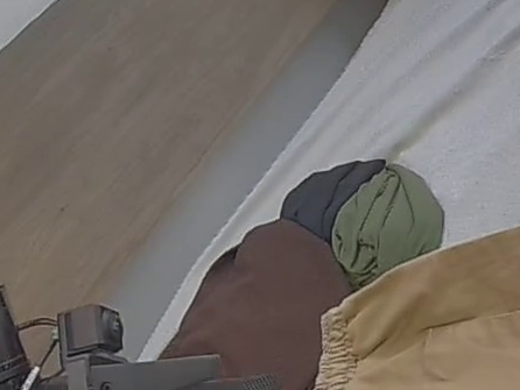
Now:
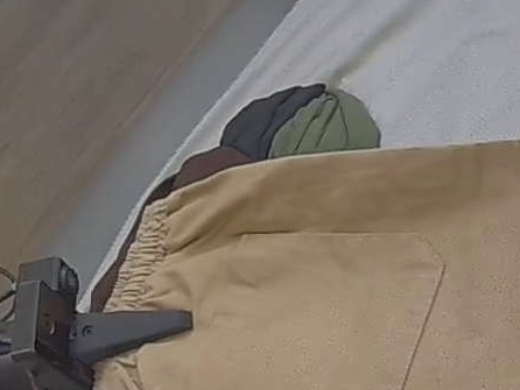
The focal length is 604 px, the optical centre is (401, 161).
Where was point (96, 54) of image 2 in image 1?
[151, 119]
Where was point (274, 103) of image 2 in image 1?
[334, 177]
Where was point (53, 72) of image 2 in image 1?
[109, 137]
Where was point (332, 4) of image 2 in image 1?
[384, 72]
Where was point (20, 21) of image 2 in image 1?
[77, 86]
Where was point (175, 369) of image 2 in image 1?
moved
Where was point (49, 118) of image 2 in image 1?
[105, 182]
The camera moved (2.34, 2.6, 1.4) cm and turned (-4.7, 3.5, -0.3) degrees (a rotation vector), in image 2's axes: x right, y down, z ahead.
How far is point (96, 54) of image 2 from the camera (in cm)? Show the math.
Same point in image 1: (151, 119)
Lens distortion: too large to triangulate
Depth ≈ 95.6 cm
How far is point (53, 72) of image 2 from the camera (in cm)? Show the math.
Same point in image 1: (109, 137)
Lens distortion: too large to triangulate
Depth ≈ 90.3 cm
